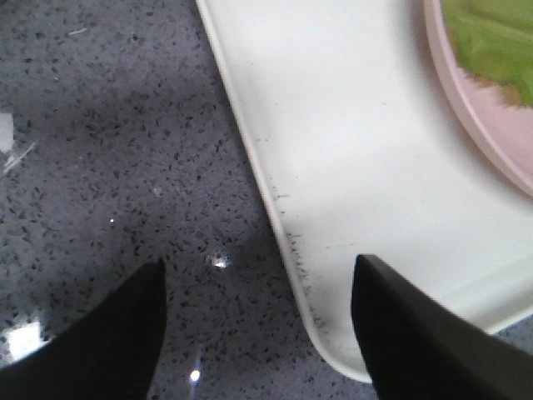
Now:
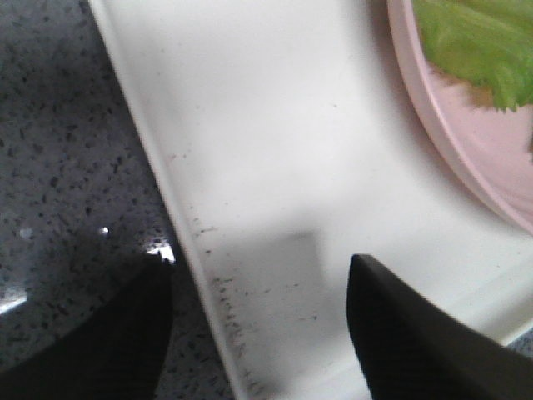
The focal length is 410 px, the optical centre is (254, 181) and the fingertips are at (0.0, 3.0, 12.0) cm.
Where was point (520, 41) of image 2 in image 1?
out of view
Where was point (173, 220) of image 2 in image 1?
[260, 188]
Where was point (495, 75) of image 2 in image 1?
[524, 78]
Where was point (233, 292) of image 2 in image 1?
[301, 245]
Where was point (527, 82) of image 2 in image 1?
out of view
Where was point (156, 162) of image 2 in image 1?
[249, 145]
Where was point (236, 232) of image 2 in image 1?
[304, 199]
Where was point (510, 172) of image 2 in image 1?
out of view
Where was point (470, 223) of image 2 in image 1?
[506, 204]
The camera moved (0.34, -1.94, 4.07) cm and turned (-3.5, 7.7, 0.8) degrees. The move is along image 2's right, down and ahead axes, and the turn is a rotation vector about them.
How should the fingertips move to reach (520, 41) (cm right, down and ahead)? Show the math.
In image 1: out of view, so can't triangulate
Depth by eye ≈ 15.6 cm
Right of the camera = (x - centre x) × depth / focal length = (520 - 254) × 15.6 / 410 = 10.1 cm
Down from the camera = (y - centre y) × depth / focal length = (41 - 181) × 15.6 / 410 = -5.3 cm
From the fingertips = (right, down, depth) - fingertips = (10.1, -5.3, 15.6) - (0.0, 3.0, 12.0) = (10.1, -8.3, 3.6) cm
Would closing now pinch that exact spot? no
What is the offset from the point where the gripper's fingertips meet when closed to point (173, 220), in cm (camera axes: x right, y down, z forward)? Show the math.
In image 1: (260, 188)
Lens distortion: small
Corrected for the turn = (260, 188) rotated by (3.5, -7.7, -0.8) degrees = (205, 163)
Parallax in y = 163 - 220 = -57 px
Pixels from centre = 163 - 181 = -18 px
Depth = (focal length × move down - pixels from centre × move ahead) / parallax = (410 × (-1.94) - (-18) × 4.07) / (-57) = (-795.4 - (-73.26)) / (-57) = -722.14 / (-57) = 12.7 cm
Right of the camera = (x - centre x) × depth / focal length = (173 - 254) × 12.7 / 410 = -2.5 cm
Down from the camera = (y - centre y) × depth / focal length = (220 - 181) × 12.7 / 410 = 1.2 cm
From the fingertips = (right, down, depth) - fingertips = (-2.5, 1.2, 12.7) - (0.0, 3.0, 12.0) = (-2.5, -1.8, 0.7) cm
Would closing now pinch that exact spot? maybe
